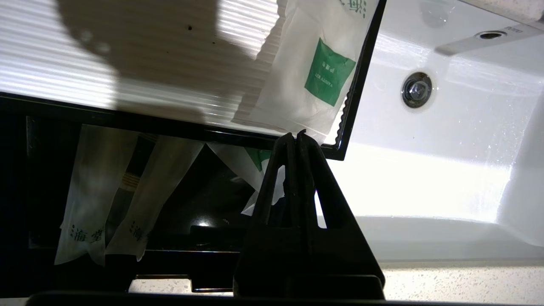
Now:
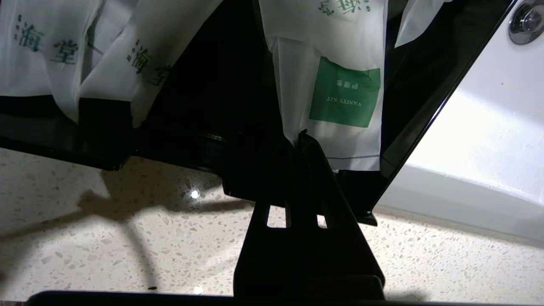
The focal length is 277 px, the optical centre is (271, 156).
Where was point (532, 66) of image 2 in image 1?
[432, 120]
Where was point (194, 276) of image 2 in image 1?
out of view
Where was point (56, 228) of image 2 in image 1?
out of view
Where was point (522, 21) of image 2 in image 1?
[410, 92]
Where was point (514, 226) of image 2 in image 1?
[449, 251]
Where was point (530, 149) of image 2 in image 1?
[457, 179]
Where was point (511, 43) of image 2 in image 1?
[408, 108]
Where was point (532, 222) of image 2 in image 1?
[470, 241]
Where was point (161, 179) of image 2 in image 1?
hidden
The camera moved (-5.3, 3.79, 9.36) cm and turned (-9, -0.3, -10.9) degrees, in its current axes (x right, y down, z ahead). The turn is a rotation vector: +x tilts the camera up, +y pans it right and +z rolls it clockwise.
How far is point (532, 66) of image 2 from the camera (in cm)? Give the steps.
Match in image 1: (432, 120)
Lens distortion: small
Without the rotation = (432, 120) rotated by (9, 0.3, 10.9) degrees = (446, 107)
Parallax in x = 446 - 532 = -86 px
Pixels from centre = 446 - 271 = 175 px
Depth = (focal length * move right - pixels from centre * move ahead) / parallax = (277 * (-5.3) - 175 * 9.36) / (-86) = (-1468.1 - 1638) / (-86) = -3106.1 / (-86) = 36.1 cm
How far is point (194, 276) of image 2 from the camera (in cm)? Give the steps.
Match in image 1: out of view, so can't triangulate
Depth ~ 21.4 cm
